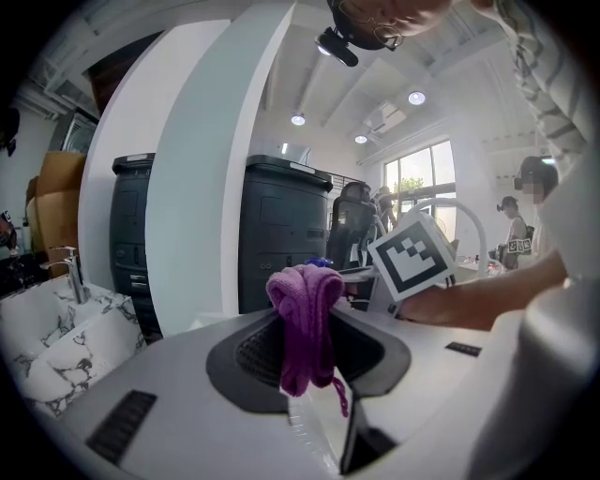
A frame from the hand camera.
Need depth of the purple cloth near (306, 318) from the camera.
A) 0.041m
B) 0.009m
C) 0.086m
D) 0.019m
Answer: C) 0.086m
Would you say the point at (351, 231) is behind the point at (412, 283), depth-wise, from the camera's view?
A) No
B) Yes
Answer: B) Yes
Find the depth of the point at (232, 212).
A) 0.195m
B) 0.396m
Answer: B) 0.396m
